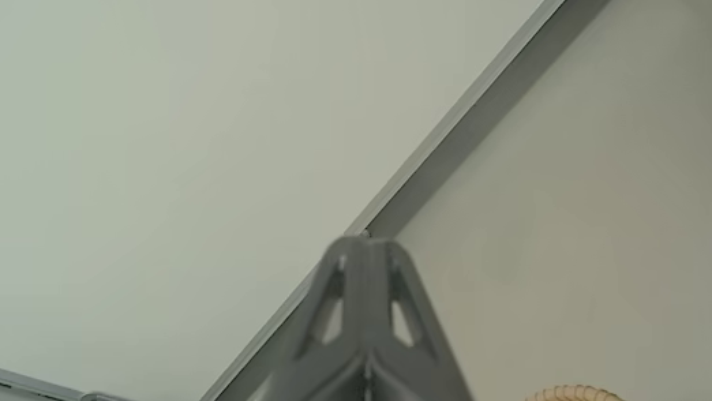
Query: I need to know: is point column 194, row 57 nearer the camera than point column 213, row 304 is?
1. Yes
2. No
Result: 1. Yes
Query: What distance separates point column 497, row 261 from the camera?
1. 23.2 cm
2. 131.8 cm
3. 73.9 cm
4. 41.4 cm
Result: 3. 73.9 cm
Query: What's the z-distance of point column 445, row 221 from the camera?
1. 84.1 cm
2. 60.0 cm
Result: 1. 84.1 cm
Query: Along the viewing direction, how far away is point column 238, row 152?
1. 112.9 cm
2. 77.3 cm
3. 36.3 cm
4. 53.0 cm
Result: 2. 77.3 cm
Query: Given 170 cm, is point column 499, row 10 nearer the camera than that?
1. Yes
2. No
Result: 1. Yes
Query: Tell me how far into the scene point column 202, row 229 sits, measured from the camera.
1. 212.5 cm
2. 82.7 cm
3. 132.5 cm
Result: 2. 82.7 cm
